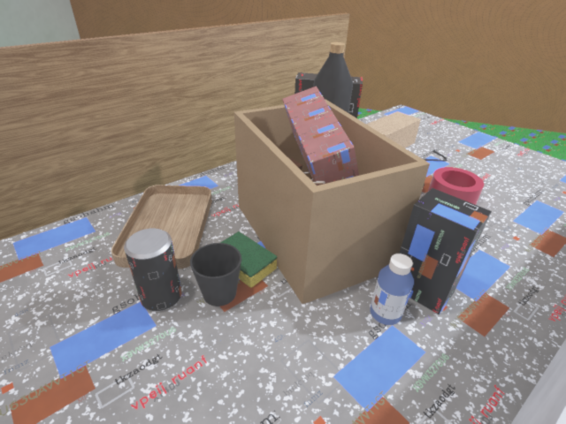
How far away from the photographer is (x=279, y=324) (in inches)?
22.02

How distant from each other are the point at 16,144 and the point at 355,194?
0.890 meters

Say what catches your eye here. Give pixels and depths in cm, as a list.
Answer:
- box (440,245): 52.5 cm
- can (154,268): 51.5 cm
- cup (217,266): 60.9 cm

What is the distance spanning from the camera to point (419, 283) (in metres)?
0.582

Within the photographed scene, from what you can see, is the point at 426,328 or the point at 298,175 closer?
the point at 298,175

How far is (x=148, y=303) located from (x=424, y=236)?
43.3 cm

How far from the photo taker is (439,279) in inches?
21.74

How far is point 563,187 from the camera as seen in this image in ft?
3.017

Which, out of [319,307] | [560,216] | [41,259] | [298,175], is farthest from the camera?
[560,216]

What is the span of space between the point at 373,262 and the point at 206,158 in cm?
86.5

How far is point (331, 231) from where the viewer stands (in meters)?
0.521

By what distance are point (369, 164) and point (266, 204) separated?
7.79 inches

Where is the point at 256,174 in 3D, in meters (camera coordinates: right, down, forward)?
(-0.047, -0.067, 0.643)

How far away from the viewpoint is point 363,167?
66.7 centimetres

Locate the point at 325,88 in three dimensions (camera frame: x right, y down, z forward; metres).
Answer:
(0.091, -0.268, 0.782)

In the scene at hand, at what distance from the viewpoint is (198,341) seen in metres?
0.531

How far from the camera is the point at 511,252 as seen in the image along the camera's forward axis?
0.713 metres

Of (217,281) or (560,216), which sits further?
(560,216)
